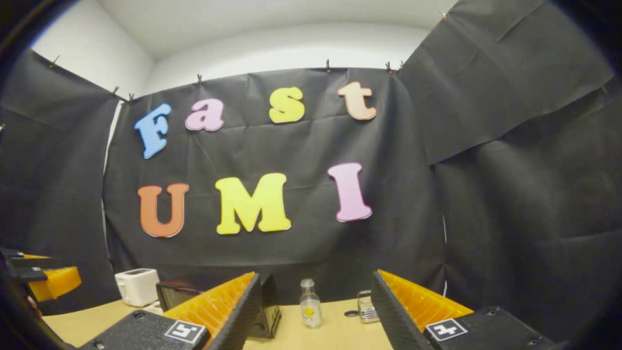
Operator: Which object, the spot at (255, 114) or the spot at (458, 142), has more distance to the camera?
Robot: Probably the spot at (255, 114).
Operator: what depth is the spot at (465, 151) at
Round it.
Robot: That's 76cm.
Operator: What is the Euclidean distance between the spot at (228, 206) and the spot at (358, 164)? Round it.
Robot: Just about 65cm.
